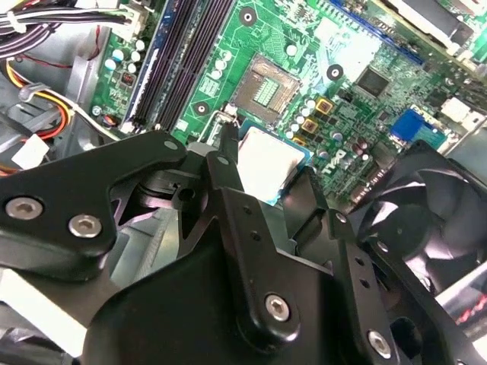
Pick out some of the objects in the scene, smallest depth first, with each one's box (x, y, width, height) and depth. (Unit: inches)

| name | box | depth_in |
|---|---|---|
| multicolored wire bundle | [0, 0, 129, 59] | 6.5 |
| black cooling fan | [349, 141, 138, 153] | 6.8 |
| multicolored wire bundle | [5, 62, 67, 78] | 8.8 |
| green computer motherboard | [93, 0, 394, 211] | 9.0 |
| metal CPU socket | [234, 55, 66, 68] | 9.1 |
| green computer motherboard | [91, 2, 73, 118] | 9.2 |

